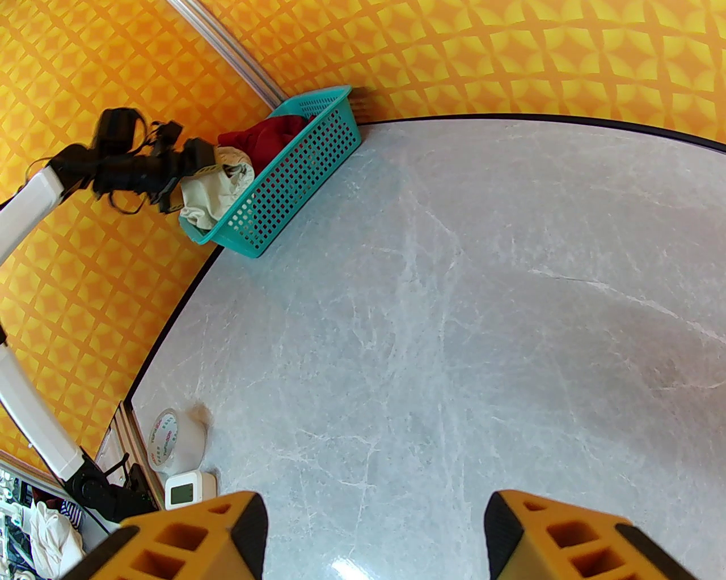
Question: How much distance separates the camera from the surface at <74, 478>?
Answer: That's 35.8 centimeters.

Question: From this vantage point, how far off is the surface at <586, 502>?
Answer: It's roughly 19.6 centimeters from the lens.

Question: Is it the case that the surface at <136, 31> lies farther from the camera than the surface at <629, 427>?
Answer: Yep

Question: Camera-to-surface at <153, 54> range?
Answer: 51.9 centimeters from the camera.

Question: What's the as-the-crow-flies distance from the surface at <74, 478> to the surface at <594, 408>?
Answer: I get 60.3 centimeters.

Question: Can you estimate how far the surface at <629, 427> is from the surface at <136, 31>?
Answer: Somewhere around 93.1 centimeters.

Question: Which of the surface at <594, 408> and the surface at <413, 460> is at the greater distance from the camera?
Answer: Looks like the surface at <413, 460>.

